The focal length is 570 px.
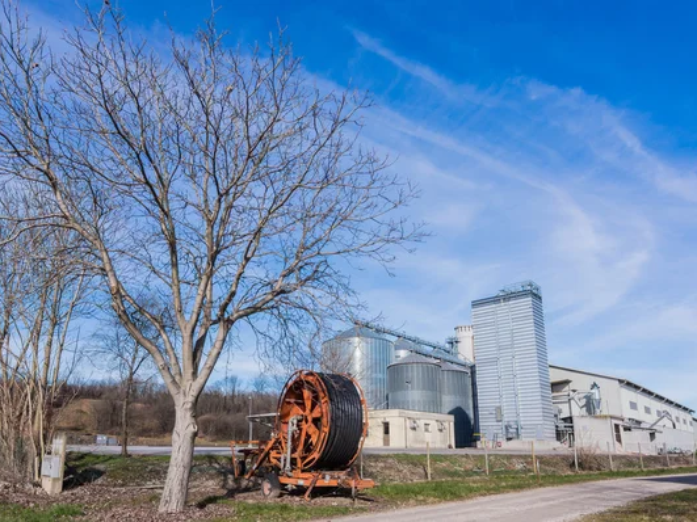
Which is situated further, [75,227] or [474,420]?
[474,420]

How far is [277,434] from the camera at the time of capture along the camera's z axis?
15637mm

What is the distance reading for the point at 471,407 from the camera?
58062mm

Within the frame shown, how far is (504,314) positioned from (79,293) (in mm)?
44225

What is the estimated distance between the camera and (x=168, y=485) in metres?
10.7

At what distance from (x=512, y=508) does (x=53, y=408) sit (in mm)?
11616

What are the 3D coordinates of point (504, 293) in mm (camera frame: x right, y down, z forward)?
(14932, 3086, 53932)

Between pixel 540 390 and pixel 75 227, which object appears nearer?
pixel 75 227

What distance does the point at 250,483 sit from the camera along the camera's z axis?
16222mm

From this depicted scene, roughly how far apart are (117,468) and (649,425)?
207 ft

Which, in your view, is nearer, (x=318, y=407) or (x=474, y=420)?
(x=318, y=407)

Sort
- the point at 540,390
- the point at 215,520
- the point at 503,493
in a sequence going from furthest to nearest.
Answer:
the point at 540,390
the point at 503,493
the point at 215,520

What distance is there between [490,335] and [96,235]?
46932 millimetres

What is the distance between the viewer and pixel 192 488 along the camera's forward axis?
48.6 feet

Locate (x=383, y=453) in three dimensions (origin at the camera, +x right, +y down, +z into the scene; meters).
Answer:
(1.61, 8.72, 25.68)

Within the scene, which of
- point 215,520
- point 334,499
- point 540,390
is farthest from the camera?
point 540,390

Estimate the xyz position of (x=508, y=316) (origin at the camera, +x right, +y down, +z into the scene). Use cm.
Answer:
(1494, 521, 5262)

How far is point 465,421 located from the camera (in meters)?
56.3

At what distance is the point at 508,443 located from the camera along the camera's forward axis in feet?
159

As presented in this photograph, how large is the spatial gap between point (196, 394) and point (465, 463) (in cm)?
1787

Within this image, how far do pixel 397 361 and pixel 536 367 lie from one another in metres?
14.9

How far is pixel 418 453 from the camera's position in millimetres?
27707

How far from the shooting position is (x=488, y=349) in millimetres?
53552
